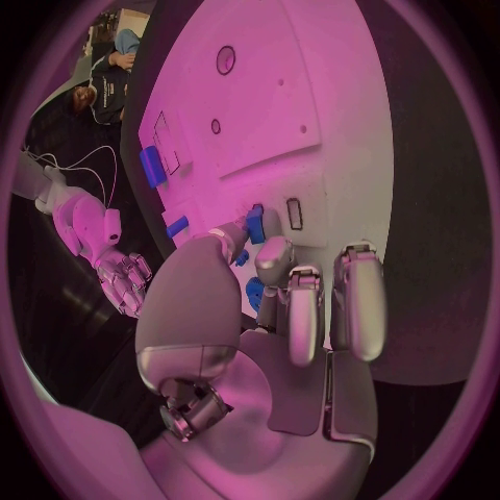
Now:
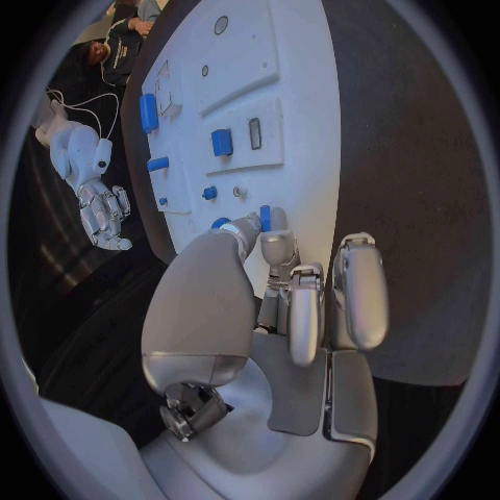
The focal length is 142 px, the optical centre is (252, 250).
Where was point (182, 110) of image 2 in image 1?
[194, 168]
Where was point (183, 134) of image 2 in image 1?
[201, 195]
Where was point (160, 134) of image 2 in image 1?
[172, 188]
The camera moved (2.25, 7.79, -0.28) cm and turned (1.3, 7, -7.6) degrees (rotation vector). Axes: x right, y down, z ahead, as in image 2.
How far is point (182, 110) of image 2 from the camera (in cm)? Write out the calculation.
Same point in image 1: (194, 168)
Lens distortion: too large to triangulate
Depth ≈ 16.0 cm
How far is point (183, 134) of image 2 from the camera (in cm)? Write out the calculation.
Same point in image 1: (201, 195)
Lens distortion: too large to triangulate
Depth ≈ 17.9 cm
